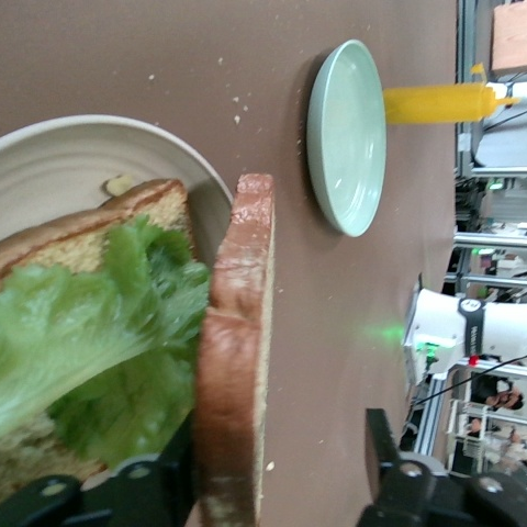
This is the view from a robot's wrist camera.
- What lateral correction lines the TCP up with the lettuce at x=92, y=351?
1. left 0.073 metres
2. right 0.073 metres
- 1.
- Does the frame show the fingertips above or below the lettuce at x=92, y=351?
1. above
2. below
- 2.
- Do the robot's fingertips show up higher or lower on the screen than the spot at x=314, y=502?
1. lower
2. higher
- 2.
